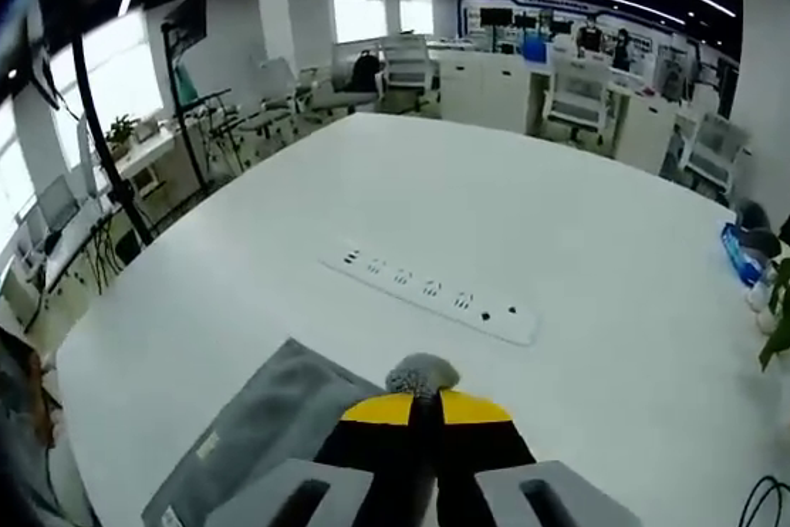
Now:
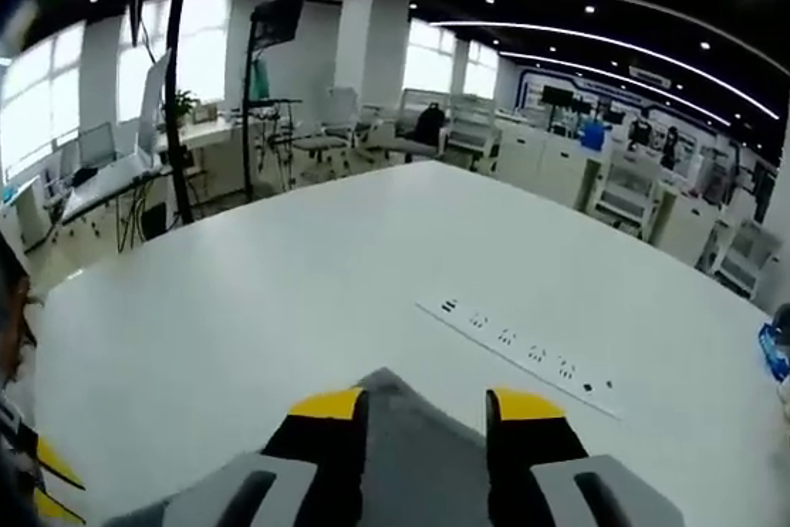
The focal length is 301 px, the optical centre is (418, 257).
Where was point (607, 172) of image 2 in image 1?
[553, 82]
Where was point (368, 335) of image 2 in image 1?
[290, 302]
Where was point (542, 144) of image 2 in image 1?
[480, 67]
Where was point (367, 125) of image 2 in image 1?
[307, 88]
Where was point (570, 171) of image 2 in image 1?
[514, 88]
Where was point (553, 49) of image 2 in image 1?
out of view
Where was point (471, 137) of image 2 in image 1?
[409, 74]
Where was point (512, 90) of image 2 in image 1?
[451, 17]
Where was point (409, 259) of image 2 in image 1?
[325, 222]
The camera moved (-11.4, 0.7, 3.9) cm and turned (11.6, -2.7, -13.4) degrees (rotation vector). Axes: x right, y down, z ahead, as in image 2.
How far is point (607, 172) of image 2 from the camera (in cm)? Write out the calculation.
In image 1: (553, 82)
Lens distortion: too large to triangulate
Estimated depth ≈ 196.1 cm
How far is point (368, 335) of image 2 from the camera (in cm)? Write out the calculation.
In image 1: (290, 302)
Lens distortion: too large to triangulate
Estimated depth ≈ 32.0 cm
